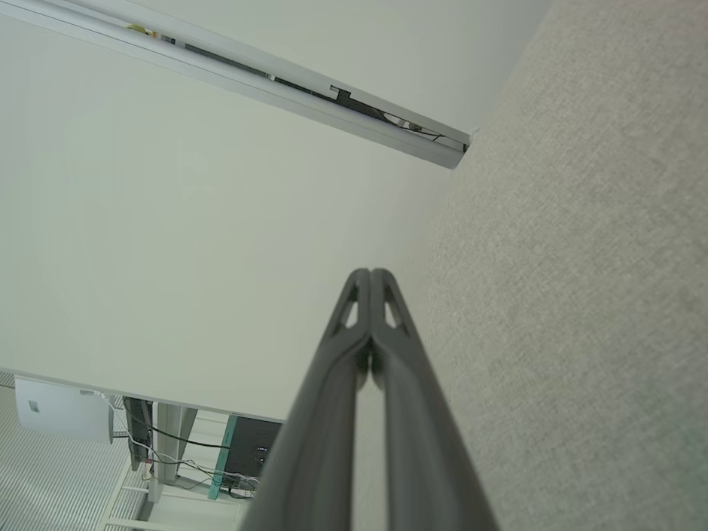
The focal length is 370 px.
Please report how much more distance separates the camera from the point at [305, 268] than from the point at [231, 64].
About 22.6cm.
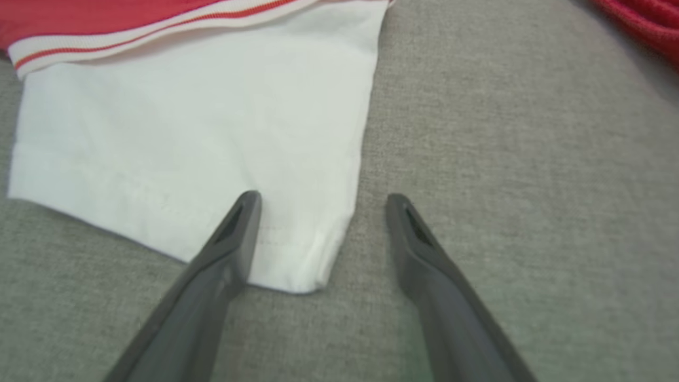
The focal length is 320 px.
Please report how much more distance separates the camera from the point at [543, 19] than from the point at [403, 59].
About 2.4cm.
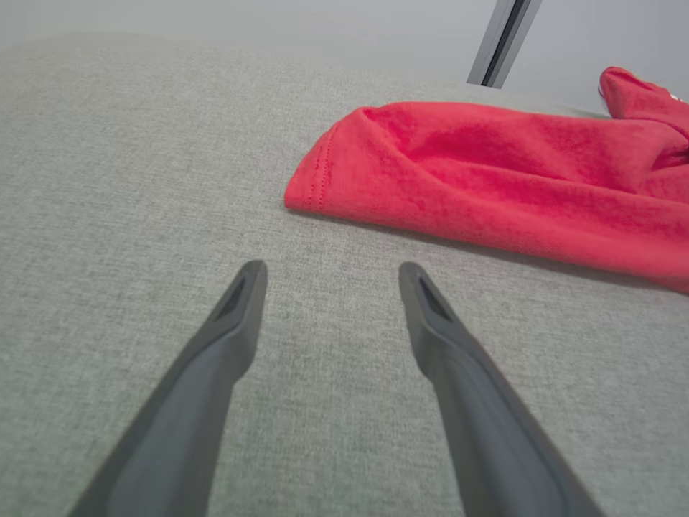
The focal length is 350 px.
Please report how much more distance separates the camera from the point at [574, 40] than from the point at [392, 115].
About 40.3cm.
